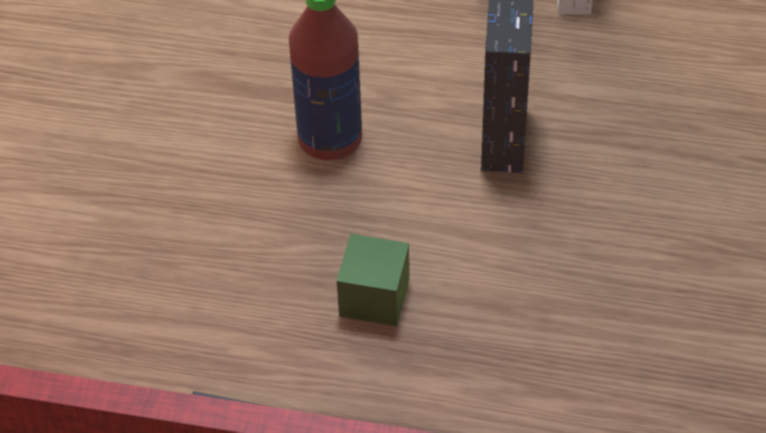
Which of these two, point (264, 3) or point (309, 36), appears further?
point (264, 3)

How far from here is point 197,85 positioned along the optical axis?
1.86 metres

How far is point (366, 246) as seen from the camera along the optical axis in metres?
1.65

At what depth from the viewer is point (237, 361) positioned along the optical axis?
5.364 feet

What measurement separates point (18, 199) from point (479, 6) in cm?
55.7

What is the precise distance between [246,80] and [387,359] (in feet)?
1.31

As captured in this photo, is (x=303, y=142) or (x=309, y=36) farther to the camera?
(x=303, y=142)

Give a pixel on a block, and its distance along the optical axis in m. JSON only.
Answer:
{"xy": [373, 280], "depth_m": 1.620}

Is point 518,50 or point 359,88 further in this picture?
point 359,88

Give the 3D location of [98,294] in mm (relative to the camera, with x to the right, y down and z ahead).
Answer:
(-280, 77, 1688)

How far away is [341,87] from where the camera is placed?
5.617 ft

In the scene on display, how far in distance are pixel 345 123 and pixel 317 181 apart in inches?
2.73

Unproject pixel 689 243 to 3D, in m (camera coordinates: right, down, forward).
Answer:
(0.307, 0.027, 1.713)

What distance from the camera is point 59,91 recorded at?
1.86 meters

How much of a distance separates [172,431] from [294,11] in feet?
3.26

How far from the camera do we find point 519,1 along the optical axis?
1681 mm

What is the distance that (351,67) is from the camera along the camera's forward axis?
170.2 centimetres

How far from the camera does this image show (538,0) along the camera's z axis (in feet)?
6.35
